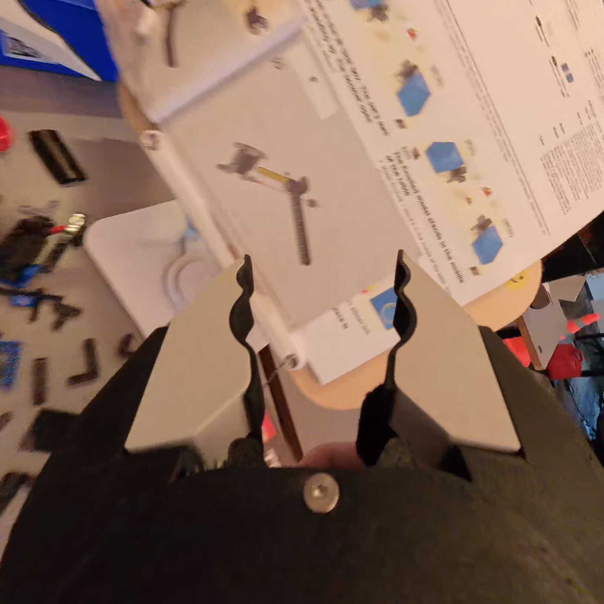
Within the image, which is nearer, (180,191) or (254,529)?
(254,529)

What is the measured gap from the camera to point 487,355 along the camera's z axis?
0.255ft

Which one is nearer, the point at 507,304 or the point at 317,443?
the point at 507,304

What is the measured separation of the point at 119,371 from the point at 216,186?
17.9cm

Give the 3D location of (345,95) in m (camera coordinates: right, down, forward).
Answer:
(0.034, -0.156, 0.214)

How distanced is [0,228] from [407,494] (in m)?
0.40

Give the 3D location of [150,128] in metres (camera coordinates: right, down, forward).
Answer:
(-0.111, -0.131, 0.227)

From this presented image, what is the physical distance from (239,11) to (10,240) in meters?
0.28

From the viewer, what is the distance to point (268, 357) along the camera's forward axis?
1.417 feet

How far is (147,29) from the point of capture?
20.8 centimetres

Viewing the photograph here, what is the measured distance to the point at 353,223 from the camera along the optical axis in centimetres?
23.2

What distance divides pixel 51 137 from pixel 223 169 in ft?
0.79

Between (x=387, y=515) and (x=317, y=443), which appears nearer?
(x=387, y=515)

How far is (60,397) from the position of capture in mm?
299

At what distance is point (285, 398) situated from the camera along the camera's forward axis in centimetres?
43.3

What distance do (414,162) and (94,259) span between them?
0.33m

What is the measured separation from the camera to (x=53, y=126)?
34.0 centimetres

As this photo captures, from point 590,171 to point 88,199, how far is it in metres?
0.50

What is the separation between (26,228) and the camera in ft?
0.98

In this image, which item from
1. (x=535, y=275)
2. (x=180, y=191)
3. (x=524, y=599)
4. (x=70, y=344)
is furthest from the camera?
(x=70, y=344)

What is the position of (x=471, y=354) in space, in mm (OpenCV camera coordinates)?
(46, 14, 78)

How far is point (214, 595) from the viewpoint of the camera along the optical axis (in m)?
0.04

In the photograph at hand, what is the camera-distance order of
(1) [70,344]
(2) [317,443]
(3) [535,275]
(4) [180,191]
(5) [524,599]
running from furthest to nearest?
(2) [317,443] > (1) [70,344] > (3) [535,275] > (4) [180,191] > (5) [524,599]
